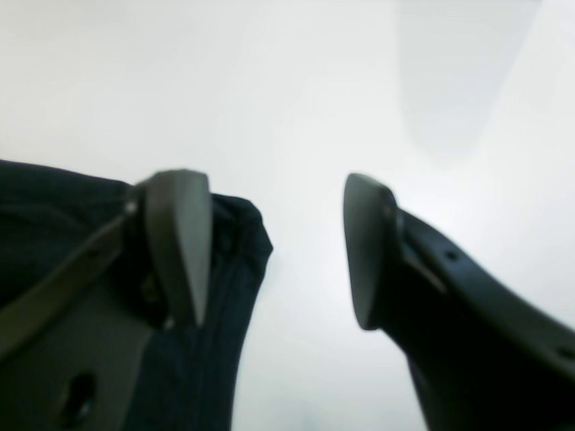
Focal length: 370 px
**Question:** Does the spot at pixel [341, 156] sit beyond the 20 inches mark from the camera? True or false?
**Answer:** False

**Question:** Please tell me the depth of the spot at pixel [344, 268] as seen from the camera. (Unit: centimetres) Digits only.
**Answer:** 23.6

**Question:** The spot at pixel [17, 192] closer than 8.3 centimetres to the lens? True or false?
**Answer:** False

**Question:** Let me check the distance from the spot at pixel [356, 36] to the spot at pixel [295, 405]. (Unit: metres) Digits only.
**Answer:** 0.268

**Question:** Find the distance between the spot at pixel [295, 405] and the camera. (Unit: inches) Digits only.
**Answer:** 7.9

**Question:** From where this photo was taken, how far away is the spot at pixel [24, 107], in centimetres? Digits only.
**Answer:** 19.8

